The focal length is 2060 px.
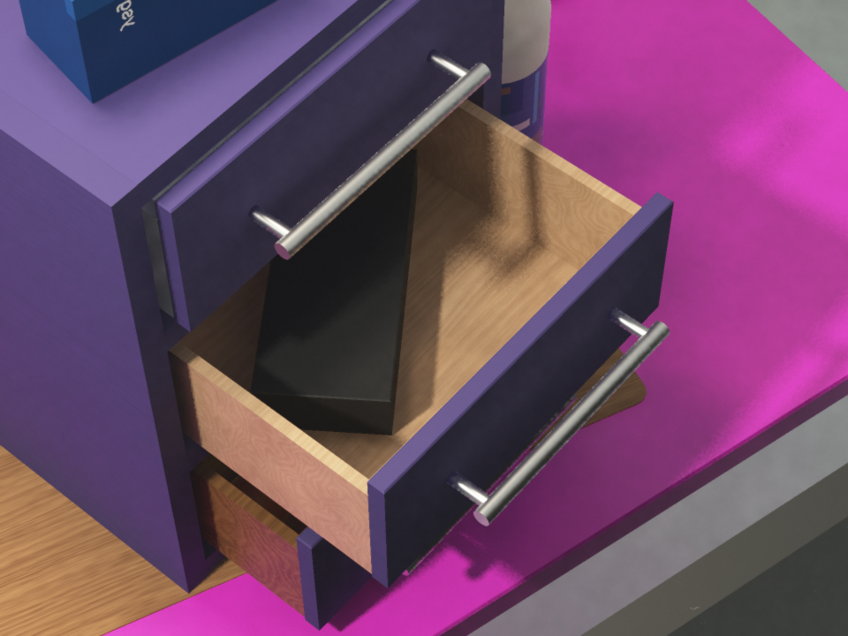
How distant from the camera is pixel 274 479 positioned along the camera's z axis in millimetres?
1178

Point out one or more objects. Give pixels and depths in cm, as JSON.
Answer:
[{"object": "box", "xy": [341, 314], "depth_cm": 122.9}]

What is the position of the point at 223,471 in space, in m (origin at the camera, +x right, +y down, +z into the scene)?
(-0.132, 0.101, 1.356)

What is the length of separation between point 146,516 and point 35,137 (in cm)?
32.8

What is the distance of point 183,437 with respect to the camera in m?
1.227

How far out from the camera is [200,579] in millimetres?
1329

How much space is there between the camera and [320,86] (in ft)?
3.554

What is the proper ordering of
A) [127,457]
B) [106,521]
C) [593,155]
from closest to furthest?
[127,457] → [106,521] → [593,155]

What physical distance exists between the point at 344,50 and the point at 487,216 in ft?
0.824

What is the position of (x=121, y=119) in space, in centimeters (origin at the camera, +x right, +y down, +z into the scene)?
(-15.3, -10.0, 104.2)

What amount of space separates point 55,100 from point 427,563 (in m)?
0.440

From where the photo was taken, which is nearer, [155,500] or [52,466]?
[155,500]

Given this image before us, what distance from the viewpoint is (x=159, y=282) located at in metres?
1.105

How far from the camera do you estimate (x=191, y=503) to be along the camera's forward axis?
125.8 cm

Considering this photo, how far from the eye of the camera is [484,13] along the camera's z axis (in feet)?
3.903

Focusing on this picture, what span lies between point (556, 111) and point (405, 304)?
1.131ft

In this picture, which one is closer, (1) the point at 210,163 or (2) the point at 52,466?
(1) the point at 210,163

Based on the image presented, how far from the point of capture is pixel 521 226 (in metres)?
1.307
